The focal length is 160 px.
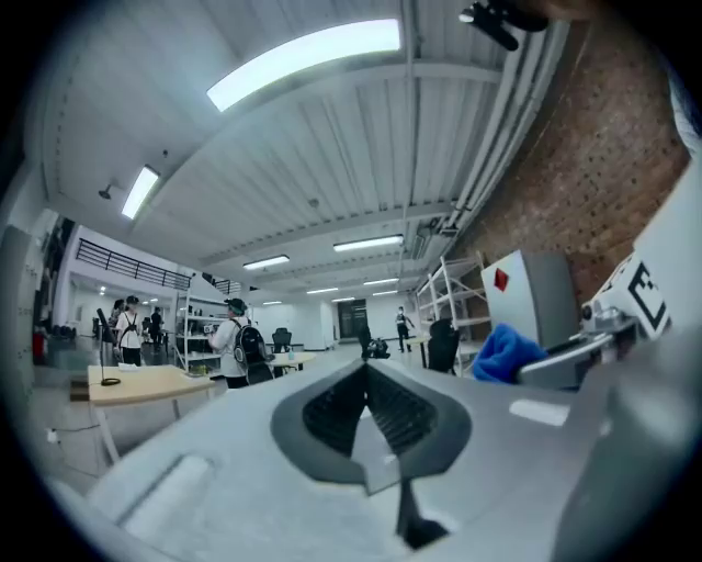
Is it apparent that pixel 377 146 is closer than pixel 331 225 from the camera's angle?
Yes

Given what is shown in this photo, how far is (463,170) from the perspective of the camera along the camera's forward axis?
165.3 centimetres

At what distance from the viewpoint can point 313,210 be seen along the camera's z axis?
2.280 m

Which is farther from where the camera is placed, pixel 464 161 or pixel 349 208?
pixel 349 208

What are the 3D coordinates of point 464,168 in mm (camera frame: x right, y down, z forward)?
(1347, -1368, 1615)

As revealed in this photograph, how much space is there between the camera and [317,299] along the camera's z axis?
15.740 ft

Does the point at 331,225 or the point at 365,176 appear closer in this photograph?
the point at 365,176

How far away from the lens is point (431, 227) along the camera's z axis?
9.195 feet

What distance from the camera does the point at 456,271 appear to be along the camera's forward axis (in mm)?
2425

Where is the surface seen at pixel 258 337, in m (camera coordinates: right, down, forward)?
(-1.118, 0.682, 1.643)

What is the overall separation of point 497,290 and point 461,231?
1.919 m

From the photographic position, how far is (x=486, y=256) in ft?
6.383

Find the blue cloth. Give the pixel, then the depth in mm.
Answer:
(501, 355), 116 mm

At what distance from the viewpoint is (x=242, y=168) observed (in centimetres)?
137.2

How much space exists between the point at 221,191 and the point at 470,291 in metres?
3.445

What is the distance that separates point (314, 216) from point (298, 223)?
310 millimetres

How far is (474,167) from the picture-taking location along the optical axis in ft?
3.984

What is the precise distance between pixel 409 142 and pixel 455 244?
2261mm
